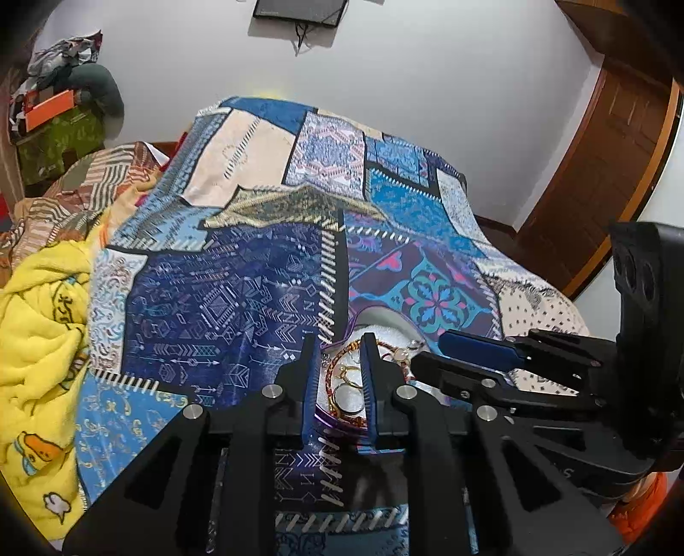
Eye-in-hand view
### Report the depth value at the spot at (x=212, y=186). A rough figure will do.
0.37 m

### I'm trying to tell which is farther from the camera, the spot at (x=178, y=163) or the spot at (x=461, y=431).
the spot at (x=178, y=163)

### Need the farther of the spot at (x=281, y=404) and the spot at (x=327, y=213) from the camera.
the spot at (x=327, y=213)

